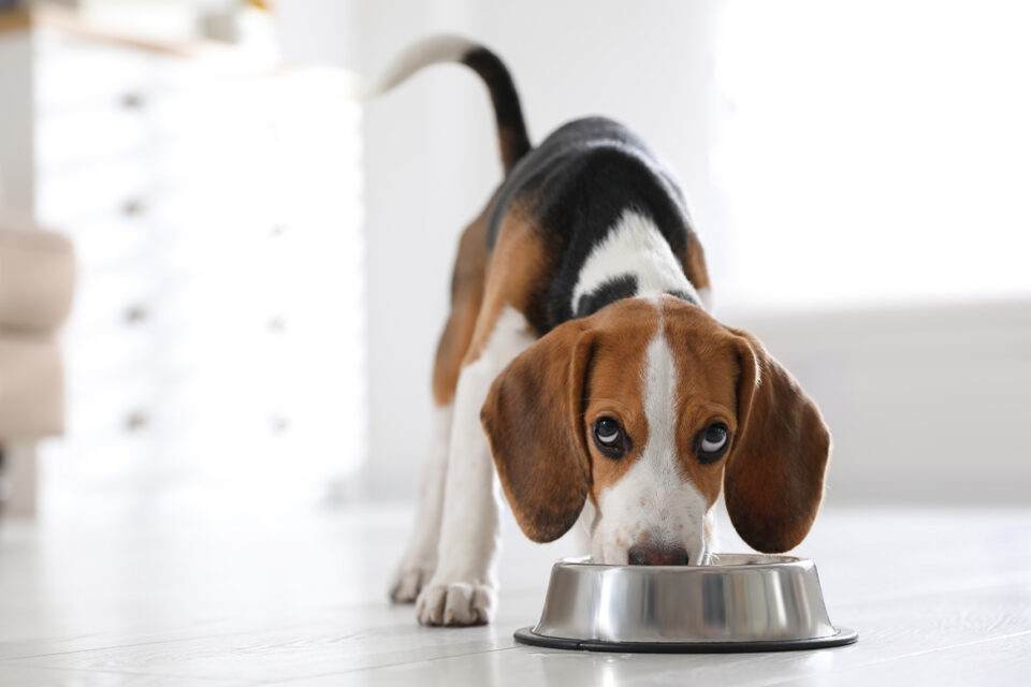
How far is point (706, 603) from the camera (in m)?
1.620
